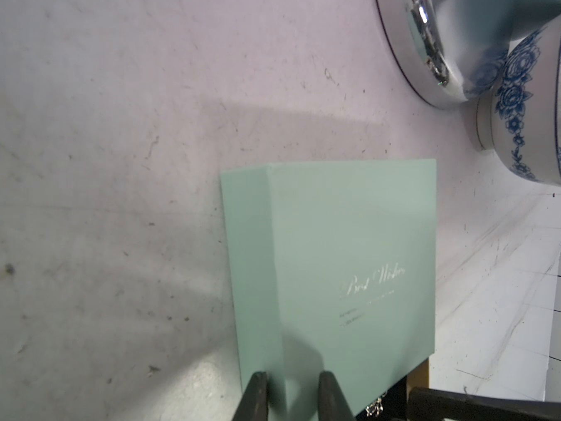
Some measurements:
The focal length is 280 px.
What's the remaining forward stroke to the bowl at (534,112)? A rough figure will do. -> 5 in
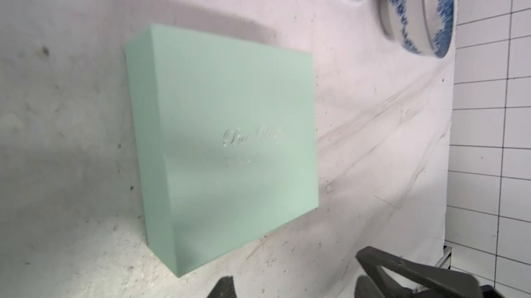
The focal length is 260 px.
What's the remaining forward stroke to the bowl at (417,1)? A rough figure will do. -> 8 in
